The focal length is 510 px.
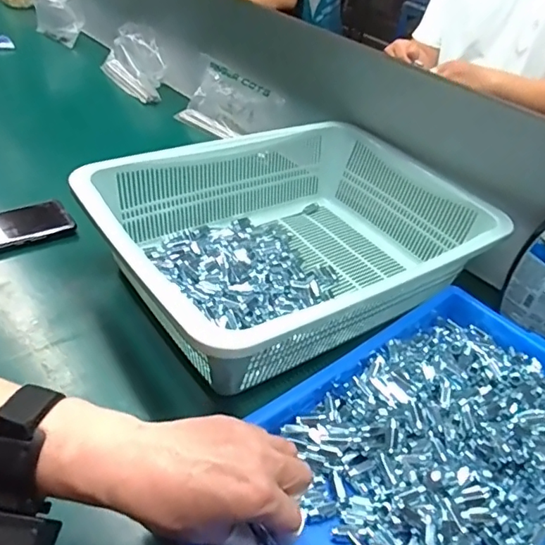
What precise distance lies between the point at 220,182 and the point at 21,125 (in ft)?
2.488

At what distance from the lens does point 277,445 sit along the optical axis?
1.216 ft

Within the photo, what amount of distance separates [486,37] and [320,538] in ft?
4.196

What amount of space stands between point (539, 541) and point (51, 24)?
140.1 centimetres

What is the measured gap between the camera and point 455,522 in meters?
0.406

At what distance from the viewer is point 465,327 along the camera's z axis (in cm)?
59.6

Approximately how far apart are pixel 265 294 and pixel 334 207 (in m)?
0.274

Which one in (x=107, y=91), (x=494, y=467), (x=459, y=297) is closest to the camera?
(x=494, y=467)

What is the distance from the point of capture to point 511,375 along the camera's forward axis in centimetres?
50.8

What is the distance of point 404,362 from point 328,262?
20.4cm

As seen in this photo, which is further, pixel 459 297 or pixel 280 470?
pixel 459 297

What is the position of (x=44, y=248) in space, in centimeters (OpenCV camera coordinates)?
(-28.4, -3.0, 64.0)

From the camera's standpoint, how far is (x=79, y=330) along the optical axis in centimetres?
53.8

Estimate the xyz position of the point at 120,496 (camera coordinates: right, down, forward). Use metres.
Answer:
(-0.090, 0.132, 0.302)

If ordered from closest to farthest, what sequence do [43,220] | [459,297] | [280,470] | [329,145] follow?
[280,470] → [459,297] → [43,220] → [329,145]

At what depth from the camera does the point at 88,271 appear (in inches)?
24.11

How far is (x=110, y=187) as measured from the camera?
1.925 feet

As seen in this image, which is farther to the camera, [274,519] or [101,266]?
[101,266]

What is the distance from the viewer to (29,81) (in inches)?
47.74

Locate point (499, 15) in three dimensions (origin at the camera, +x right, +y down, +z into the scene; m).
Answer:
(0.549, -0.620, 1.244)

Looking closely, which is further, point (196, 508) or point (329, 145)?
point (329, 145)

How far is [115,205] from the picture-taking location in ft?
1.953

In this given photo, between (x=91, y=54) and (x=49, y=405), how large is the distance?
45.51 inches
